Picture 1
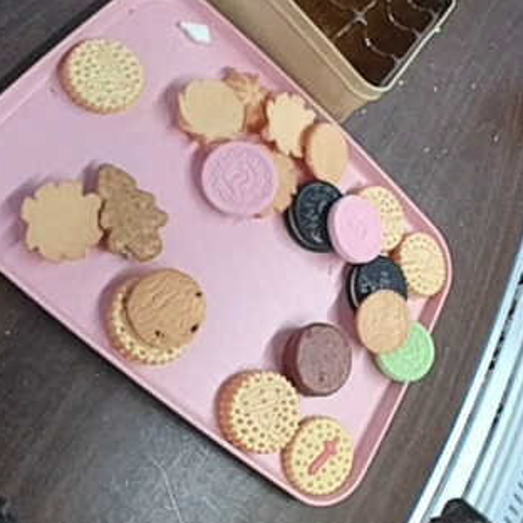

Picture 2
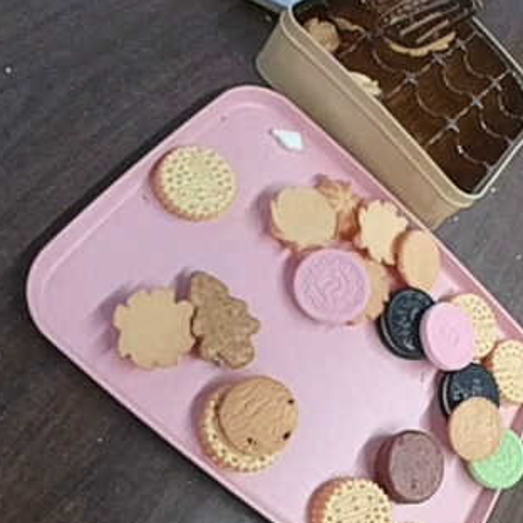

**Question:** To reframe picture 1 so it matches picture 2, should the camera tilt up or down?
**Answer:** up

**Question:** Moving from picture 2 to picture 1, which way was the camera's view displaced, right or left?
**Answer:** right

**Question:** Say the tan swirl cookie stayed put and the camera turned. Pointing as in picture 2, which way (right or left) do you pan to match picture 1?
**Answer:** right

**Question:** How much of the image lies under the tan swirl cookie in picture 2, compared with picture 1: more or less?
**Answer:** less

